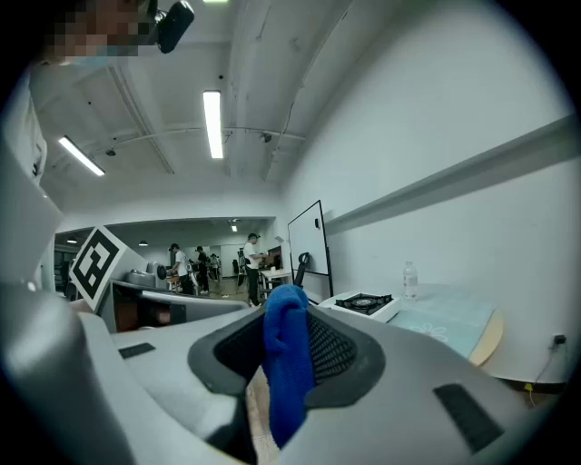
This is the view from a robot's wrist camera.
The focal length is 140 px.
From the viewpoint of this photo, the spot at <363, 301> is 23.2 inches away.
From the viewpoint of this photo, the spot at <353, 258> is 59.5 inches away.
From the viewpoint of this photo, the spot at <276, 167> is 114.5 inches away.
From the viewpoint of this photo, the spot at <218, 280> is 181.3 inches away.
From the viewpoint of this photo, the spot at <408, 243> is 35.4 inches away.
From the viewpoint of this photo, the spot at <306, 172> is 84.8 inches away.
